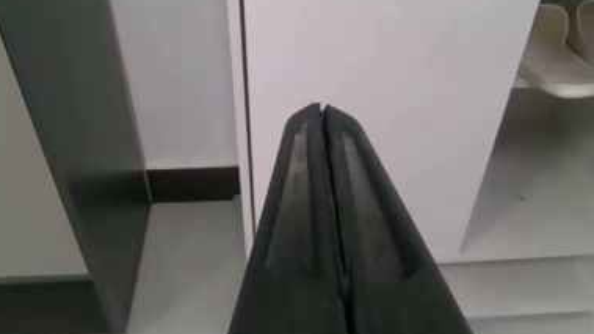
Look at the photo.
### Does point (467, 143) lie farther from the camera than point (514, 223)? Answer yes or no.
no

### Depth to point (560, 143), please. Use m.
about 0.810 metres

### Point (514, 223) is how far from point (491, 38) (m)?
about 0.336 metres

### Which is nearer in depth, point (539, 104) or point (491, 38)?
point (491, 38)

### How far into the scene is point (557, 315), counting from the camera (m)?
about 0.776 metres

